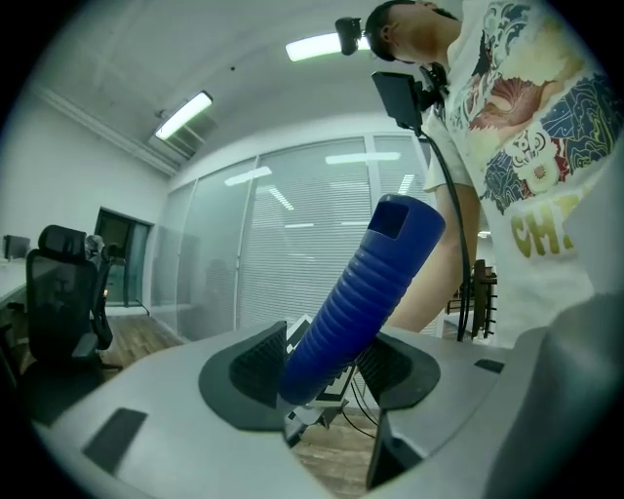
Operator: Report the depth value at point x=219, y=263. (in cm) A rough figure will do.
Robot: 142 centimetres.
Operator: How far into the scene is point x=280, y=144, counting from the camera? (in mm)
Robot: 1511 millimetres.
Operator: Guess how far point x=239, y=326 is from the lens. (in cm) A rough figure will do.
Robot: 124 centimetres.
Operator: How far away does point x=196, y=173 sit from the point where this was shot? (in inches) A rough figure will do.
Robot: 77 inches.
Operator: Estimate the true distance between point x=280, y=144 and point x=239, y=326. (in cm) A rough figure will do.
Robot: 204 centimetres.
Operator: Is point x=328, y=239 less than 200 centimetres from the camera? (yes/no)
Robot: Yes.
